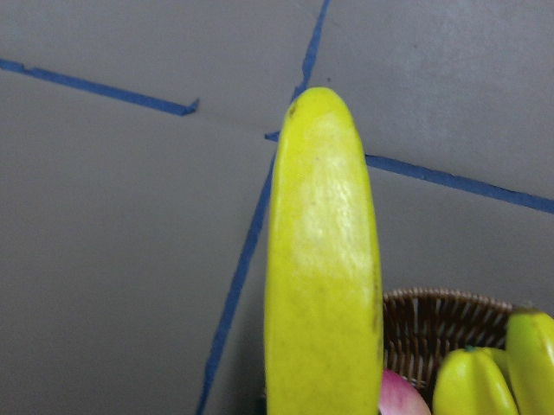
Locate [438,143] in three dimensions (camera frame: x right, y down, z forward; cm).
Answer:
(12.5, -4.9, 31.3)

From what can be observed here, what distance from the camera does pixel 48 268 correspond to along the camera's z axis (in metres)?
0.35

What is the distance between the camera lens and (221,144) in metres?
0.34

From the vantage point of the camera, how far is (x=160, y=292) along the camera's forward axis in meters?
0.33

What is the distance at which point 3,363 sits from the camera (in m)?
0.34

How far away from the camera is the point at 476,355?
0.23 m

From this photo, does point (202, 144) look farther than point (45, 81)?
No

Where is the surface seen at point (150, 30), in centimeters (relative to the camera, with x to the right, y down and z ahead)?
(-11.9, -16.4, 37.2)

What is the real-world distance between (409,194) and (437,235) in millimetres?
37

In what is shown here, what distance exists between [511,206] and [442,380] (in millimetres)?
147

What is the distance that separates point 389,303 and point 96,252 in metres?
0.24

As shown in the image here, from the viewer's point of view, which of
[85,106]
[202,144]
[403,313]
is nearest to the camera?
[403,313]

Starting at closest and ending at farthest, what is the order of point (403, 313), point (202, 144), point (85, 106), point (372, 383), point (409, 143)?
point (372, 383) < point (403, 313) < point (409, 143) < point (202, 144) < point (85, 106)

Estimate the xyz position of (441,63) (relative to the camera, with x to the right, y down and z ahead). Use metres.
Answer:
(0.132, -0.115, 0.323)

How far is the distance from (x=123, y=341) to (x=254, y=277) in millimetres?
121

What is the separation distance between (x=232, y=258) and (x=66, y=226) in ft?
0.51

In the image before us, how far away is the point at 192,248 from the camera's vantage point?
0.33m

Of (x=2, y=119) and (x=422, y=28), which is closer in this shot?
(x=422, y=28)

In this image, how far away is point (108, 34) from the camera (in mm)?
379

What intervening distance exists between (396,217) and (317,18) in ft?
0.61

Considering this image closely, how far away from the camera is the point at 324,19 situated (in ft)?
1.14

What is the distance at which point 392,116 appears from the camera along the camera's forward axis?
32.2cm
